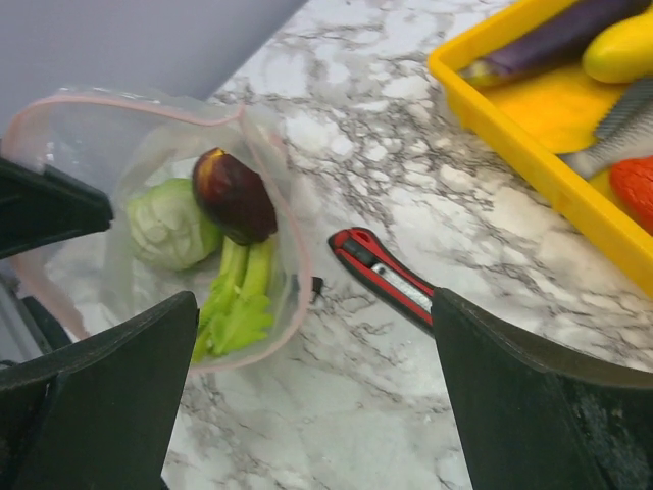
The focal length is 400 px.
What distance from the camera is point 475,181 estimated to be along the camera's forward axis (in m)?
0.372

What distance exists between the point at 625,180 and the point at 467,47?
19.0cm

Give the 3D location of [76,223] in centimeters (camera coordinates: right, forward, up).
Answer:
(-12.0, 18.8, 1.1)

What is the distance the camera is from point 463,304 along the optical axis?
12.1 cm

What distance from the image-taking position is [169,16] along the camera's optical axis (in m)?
0.541

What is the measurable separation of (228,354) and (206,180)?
0.133 meters

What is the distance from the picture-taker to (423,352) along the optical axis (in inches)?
12.31

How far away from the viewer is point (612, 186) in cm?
30.7

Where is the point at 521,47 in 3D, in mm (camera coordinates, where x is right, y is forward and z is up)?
(184, 379, 191)

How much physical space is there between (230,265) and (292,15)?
474 millimetres

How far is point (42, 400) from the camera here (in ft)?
0.223

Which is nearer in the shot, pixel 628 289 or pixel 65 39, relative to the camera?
pixel 628 289

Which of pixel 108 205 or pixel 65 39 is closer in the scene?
pixel 108 205

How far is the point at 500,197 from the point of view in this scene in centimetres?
35.6

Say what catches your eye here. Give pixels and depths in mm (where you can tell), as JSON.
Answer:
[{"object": "leek", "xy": [239, 296]}, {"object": "dark red onion", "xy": [232, 194], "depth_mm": 307}, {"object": "red-and-black pocket knife", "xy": [392, 282], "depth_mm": 333}]

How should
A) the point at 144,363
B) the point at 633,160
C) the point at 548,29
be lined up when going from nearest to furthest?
1. the point at 144,363
2. the point at 633,160
3. the point at 548,29

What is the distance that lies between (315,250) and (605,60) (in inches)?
11.99

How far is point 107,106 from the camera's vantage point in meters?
0.175
